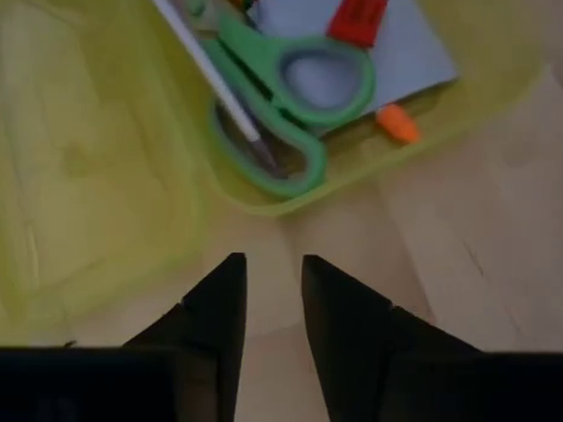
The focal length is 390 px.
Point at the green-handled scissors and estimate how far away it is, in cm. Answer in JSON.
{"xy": [254, 58], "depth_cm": 18.8}
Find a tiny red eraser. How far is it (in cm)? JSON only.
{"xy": [355, 23], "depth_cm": 17.1}
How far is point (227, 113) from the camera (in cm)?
19.1
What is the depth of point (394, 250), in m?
0.180
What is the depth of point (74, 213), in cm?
21.0
